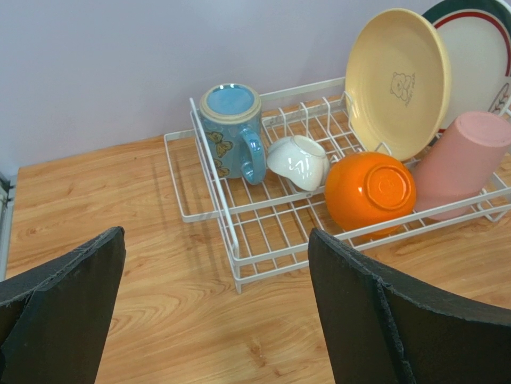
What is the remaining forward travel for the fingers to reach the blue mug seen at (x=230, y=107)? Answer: I'd say 301 mm.
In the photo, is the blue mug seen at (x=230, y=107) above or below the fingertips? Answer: The blue mug seen at (x=230, y=107) appears above the fingertips in the photo.
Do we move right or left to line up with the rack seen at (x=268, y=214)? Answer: Right, no doubt.
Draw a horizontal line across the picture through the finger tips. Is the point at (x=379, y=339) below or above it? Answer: In the picture, the point at (x=379, y=339) is below the finger tips.
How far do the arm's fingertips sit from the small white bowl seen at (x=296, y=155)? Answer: 341 mm in a straight line.
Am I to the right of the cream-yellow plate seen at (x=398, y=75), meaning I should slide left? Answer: no
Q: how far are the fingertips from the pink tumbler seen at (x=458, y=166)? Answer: approx 382 mm
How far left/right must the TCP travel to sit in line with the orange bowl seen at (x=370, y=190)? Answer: Roughly 181 mm to the right.
